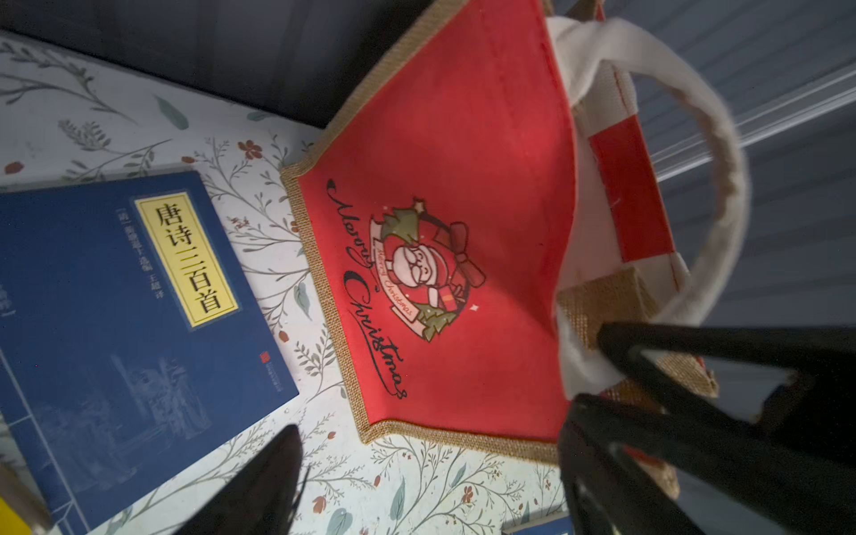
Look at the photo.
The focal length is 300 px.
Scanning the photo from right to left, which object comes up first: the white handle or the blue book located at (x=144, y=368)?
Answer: The white handle
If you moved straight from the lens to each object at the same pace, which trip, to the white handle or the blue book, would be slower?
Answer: The blue book
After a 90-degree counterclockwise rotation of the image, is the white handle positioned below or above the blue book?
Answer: Above
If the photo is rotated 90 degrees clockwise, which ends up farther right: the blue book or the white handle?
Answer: The white handle
